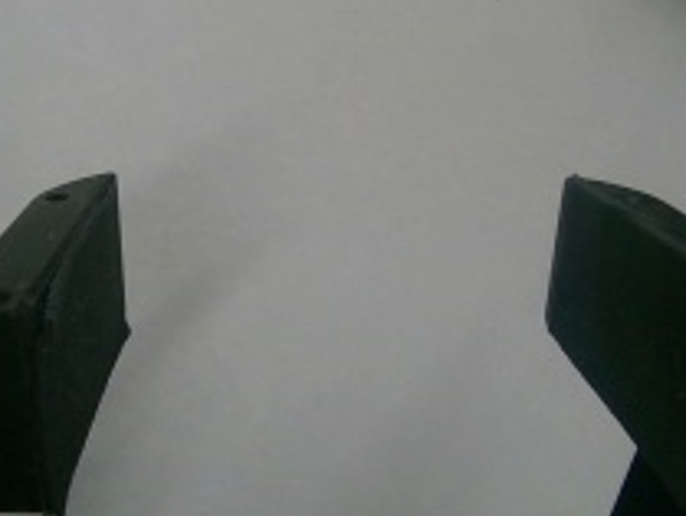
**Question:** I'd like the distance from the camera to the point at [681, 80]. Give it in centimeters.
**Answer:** 29.4 cm

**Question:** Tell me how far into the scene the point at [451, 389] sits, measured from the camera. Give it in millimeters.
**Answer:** 182 mm

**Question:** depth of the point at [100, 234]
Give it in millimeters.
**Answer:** 90 mm

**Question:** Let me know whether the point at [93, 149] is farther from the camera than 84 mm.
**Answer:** Yes

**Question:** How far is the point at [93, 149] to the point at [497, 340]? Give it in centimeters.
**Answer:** 11.4 cm

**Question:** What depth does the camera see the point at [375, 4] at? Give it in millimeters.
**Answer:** 222 mm

